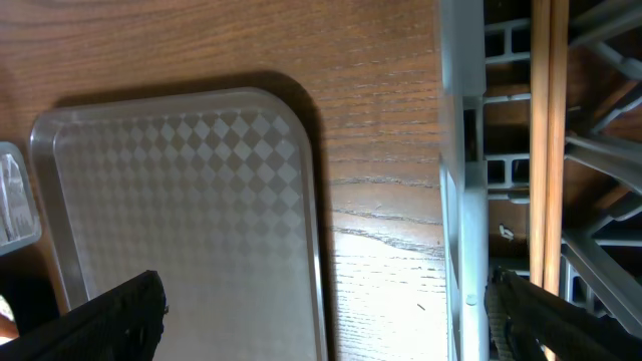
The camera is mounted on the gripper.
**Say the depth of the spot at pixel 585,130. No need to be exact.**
~16 cm

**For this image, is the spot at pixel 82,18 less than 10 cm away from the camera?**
No

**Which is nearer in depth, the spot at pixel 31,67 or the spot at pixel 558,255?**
The spot at pixel 558,255

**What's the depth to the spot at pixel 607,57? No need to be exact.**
~15 cm

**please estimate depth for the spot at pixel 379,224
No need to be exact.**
~22 cm

